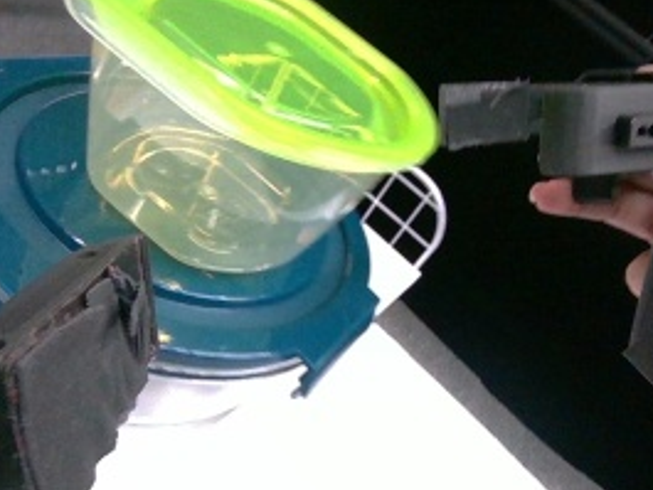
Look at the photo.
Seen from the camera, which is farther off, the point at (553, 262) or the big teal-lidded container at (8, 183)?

The point at (553, 262)

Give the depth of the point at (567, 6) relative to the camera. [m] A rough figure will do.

About 1.02m

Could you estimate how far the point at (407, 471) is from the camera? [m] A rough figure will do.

About 0.49m

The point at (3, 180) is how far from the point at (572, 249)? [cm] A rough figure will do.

About 122cm

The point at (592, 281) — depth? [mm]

About 1198mm

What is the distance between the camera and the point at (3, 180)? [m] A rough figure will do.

About 0.16m

